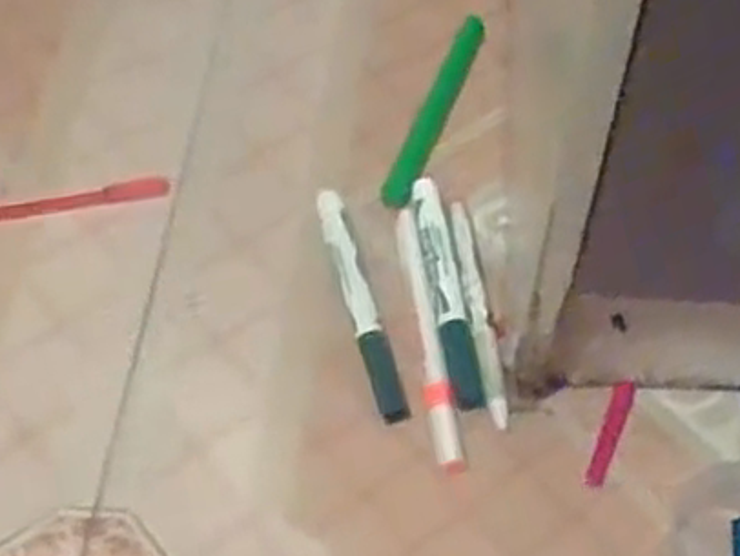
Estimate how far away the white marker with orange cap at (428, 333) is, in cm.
59.7
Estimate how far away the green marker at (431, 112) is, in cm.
68.6
